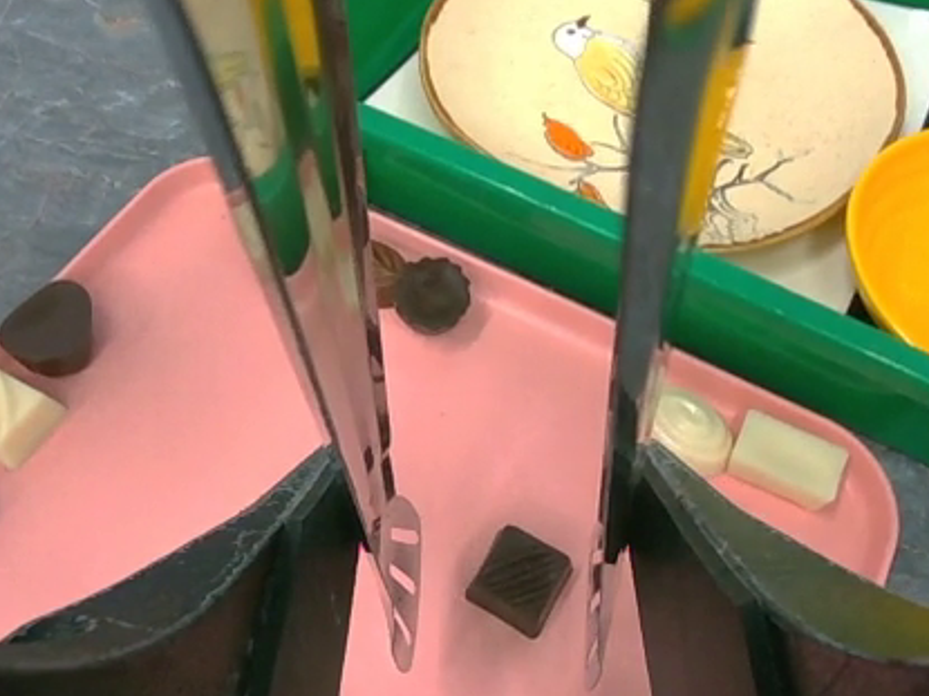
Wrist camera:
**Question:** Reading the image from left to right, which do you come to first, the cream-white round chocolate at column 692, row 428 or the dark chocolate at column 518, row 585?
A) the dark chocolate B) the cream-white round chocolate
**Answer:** A

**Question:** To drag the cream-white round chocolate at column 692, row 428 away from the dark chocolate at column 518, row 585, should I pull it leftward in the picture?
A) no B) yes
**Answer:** A

